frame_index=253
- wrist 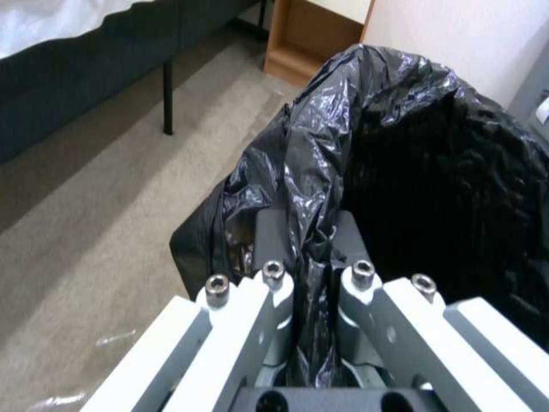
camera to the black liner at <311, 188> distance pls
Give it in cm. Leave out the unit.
11.5

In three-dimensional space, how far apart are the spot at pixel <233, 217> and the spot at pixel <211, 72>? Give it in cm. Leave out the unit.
113.9

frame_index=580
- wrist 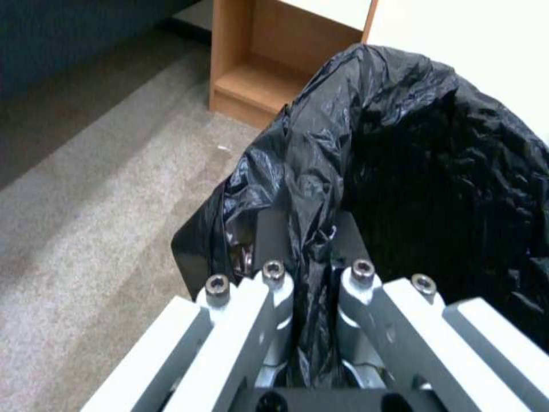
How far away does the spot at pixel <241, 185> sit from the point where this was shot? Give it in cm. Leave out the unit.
14.2

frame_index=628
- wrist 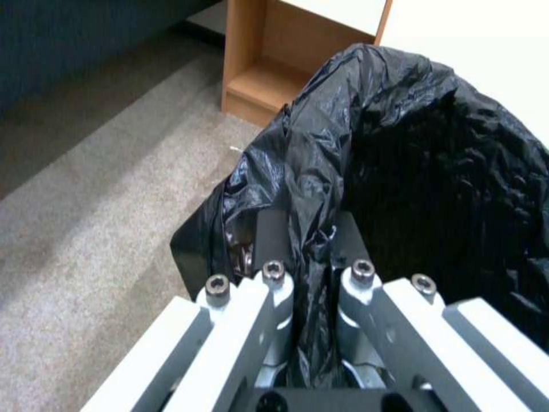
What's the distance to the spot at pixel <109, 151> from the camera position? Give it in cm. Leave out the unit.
64.7

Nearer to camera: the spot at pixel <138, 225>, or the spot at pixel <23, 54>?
spot at pixel <23, 54>

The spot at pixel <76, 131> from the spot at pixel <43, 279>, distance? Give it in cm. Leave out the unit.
33.8

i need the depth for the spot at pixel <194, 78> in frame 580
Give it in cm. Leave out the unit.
95.1

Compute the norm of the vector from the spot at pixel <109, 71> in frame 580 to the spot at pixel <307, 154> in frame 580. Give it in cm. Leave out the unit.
95.3

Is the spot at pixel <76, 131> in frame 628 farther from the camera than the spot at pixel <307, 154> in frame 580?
Yes.

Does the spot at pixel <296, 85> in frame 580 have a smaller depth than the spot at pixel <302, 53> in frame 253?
Yes.

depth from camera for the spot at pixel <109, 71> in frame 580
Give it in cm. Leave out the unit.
86.5

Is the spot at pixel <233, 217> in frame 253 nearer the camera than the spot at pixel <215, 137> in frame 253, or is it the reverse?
spot at pixel <233, 217> in frame 253

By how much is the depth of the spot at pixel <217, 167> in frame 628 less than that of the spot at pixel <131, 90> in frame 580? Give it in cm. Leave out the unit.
13.8

